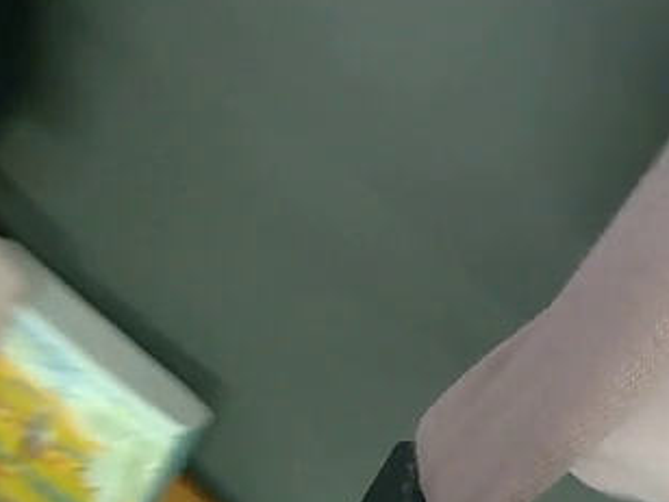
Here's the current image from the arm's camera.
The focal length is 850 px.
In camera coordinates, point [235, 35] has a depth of 37.5 centimetres.
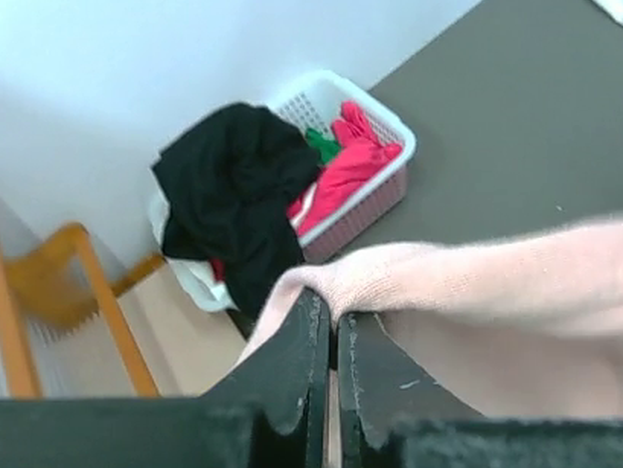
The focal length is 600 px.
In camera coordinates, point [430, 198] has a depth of 81.4 centimetres.
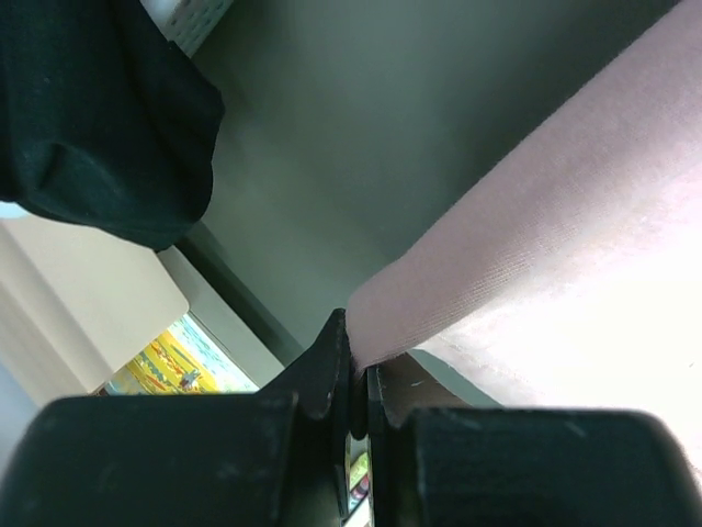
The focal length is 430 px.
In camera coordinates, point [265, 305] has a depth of 30.4 centimetres.
